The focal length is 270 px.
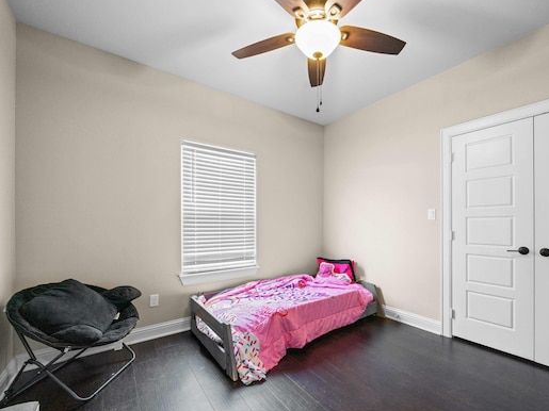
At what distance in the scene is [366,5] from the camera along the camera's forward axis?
1.89 meters

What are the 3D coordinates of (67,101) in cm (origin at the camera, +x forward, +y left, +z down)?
(254, 179, -92)

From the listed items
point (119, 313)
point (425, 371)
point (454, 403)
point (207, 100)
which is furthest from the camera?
point (207, 100)

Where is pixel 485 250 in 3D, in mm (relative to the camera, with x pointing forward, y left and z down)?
(2412, -1997, 428)

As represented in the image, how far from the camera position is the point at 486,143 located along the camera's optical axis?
240 cm

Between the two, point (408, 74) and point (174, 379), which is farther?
point (408, 74)

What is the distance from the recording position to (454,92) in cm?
262

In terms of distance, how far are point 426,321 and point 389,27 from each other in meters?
2.88

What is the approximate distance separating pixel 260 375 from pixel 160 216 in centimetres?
180

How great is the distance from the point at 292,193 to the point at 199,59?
2022 mm

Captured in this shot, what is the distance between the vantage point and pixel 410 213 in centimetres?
302

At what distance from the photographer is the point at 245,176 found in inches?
139

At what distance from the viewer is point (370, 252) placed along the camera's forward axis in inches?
137

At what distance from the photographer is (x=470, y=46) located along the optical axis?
7.49 ft

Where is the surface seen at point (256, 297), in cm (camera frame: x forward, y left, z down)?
(300, 18, 99)

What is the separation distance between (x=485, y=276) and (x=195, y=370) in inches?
106

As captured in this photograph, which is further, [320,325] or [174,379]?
[320,325]

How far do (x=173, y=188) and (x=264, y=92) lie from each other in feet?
5.13

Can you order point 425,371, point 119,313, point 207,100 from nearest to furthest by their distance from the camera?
point 425,371 < point 119,313 < point 207,100

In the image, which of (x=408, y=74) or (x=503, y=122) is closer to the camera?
(x=503, y=122)

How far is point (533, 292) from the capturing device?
2106 mm

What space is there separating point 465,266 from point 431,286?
1.40 feet

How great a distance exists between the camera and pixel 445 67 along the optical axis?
2630mm
